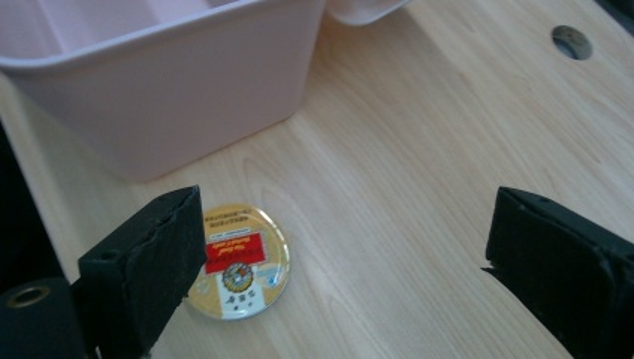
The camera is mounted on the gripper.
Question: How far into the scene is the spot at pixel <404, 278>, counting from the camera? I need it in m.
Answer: 0.234 meters

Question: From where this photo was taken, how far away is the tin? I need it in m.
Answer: 0.197 meters

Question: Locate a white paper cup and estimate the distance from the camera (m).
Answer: can't see any white paper cup

